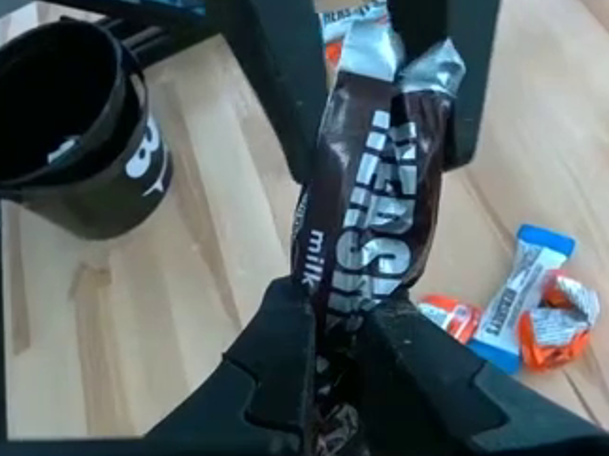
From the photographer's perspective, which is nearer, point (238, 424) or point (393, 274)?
point (238, 424)

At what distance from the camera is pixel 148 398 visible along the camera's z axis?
0.42m

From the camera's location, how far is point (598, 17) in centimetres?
46.2

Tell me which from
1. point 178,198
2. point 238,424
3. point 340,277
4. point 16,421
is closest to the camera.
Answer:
point 238,424

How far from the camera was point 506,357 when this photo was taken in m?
0.36

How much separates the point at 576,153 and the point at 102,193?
1.084 feet

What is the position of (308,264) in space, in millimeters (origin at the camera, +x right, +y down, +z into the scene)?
(1, 6, 99)

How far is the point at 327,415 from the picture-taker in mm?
102

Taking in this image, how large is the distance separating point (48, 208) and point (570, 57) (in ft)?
1.31

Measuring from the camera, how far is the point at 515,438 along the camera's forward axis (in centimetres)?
5.7

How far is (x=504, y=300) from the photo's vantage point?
0.37m

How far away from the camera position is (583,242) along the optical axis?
38.6 cm

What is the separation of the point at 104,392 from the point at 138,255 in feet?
0.35

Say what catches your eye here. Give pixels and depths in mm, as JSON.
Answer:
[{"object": "black basket", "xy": [55, 125], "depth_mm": 500}]

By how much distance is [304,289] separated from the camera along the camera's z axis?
10.0 cm

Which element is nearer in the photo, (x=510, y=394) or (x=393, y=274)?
(x=510, y=394)

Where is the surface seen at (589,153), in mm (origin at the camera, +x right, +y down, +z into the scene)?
(191, -50, 412)

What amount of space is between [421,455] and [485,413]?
0.40 inches
